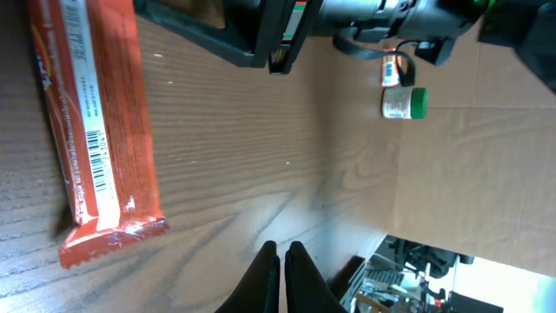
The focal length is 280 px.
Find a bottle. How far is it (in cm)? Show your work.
Location: (404, 99)
Edges: (382, 103), (426, 103)
Size in pixels = 426 − 382 = 44 px
True size ≈ 8.7 cm
Distance from the camera = focal length × true size / size in pixels = 280 × 8.7 / 44 = 55.4 cm
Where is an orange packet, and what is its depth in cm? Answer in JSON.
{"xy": [83, 29], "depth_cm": 12.6}
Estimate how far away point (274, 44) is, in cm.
15.2
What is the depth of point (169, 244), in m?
0.201
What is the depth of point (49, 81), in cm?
12.4
